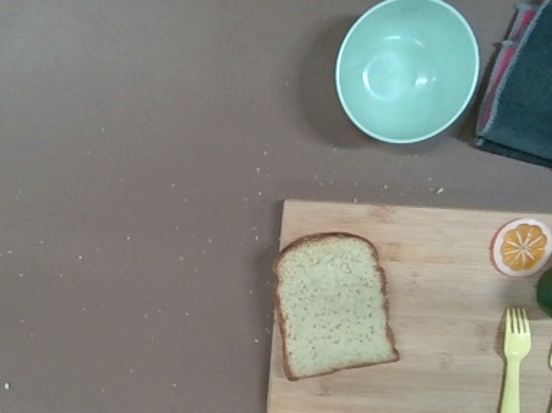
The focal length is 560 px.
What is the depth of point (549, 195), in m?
0.541
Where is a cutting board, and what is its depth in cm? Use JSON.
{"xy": [450, 298], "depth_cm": 55.8}
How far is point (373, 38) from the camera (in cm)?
49.0
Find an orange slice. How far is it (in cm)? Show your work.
Pixel: (523, 241)
Edge pixels: (522, 218), (522, 276)
Apparent size = 276 - 218 = 58 px
Physical size ≈ 5.7 cm
Distance from the camera = focal length · physical size / apparent size = 560 · 5.7 / 58 = 55.0 cm
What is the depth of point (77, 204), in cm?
56.9
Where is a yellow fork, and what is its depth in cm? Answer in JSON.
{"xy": [516, 342], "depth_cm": 55.4}
